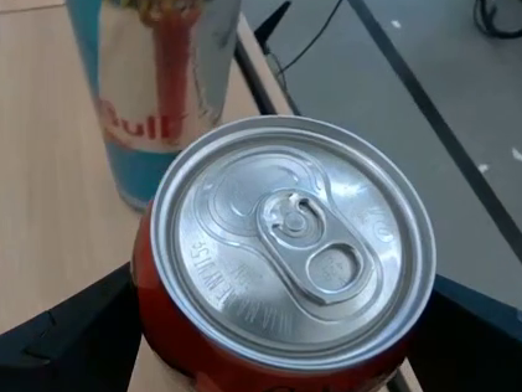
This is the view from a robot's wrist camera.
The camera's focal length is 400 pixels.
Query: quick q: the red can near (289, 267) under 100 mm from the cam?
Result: Yes
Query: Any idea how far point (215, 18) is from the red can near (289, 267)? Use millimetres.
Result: Somewhere around 76 mm.
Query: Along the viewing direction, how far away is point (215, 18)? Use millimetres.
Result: It's about 112 mm away.
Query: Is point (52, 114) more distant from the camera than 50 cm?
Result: No
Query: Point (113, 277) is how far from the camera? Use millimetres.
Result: Close to 91 mm.
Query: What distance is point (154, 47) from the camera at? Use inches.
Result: Somewhere near 4.3 in.
